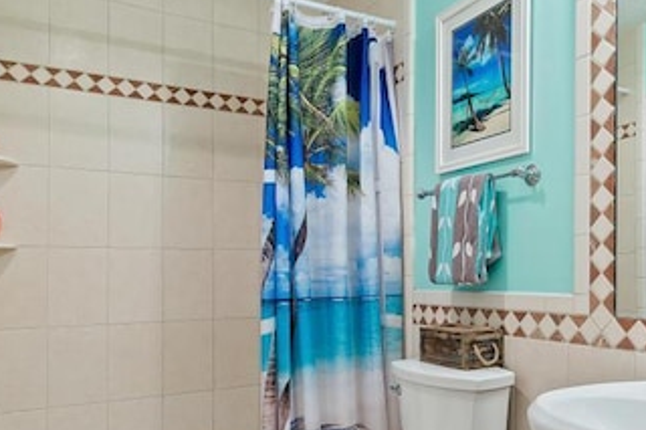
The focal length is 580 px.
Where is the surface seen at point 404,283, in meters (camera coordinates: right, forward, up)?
(0.32, 2.15, -0.26)

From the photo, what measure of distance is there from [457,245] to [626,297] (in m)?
0.58

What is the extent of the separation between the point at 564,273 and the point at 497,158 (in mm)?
439

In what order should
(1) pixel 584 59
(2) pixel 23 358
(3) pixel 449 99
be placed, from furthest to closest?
(2) pixel 23 358, (3) pixel 449 99, (1) pixel 584 59

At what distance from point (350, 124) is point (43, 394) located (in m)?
1.62

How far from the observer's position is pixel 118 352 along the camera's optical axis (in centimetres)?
255

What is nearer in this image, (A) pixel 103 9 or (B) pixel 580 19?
(B) pixel 580 19

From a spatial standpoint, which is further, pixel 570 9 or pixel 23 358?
pixel 23 358

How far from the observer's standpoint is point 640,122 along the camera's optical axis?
132 cm

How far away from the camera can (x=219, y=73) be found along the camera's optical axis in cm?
286

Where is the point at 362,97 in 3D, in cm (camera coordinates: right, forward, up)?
(16, 219, 43)

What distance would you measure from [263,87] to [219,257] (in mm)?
854

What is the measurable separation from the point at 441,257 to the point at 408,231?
0.33 meters

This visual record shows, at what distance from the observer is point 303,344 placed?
1.97m

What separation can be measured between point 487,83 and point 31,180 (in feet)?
5.94

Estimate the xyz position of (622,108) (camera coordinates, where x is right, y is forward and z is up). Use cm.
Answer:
(74, 136, 26)

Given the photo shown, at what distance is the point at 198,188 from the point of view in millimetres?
2764

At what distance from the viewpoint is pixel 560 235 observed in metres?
1.52

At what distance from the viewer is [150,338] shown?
2.61 meters

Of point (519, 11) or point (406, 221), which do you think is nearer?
point (519, 11)

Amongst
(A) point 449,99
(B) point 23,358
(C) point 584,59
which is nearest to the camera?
(C) point 584,59

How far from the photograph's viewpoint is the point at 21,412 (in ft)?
7.82

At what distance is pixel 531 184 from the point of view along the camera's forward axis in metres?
1.62
